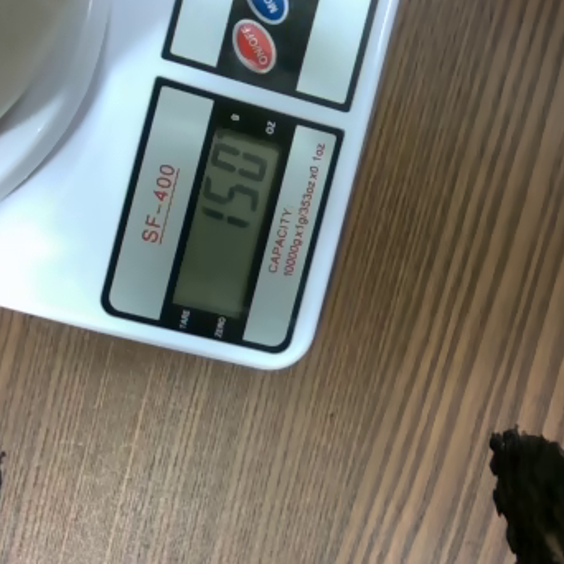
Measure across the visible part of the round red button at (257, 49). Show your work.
Real span: about 1.5 cm
Endpoints: (235, 27), (273, 65)
Span in pixels = sqrt((273 - 235)^2 + (65 - 27)^2) = 54 px
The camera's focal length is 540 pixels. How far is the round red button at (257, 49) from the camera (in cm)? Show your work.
Distance from the camera = focal length * real span / span in pixels = 540 * 1.5 / 54 = 15.0 cm
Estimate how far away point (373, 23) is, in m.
0.154
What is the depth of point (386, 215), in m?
0.172
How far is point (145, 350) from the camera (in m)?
0.173
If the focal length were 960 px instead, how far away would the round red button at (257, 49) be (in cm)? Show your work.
Distance from the camera = focal length * real span / span in pixels = 960 * 1.5 / 54 = 26.7 cm
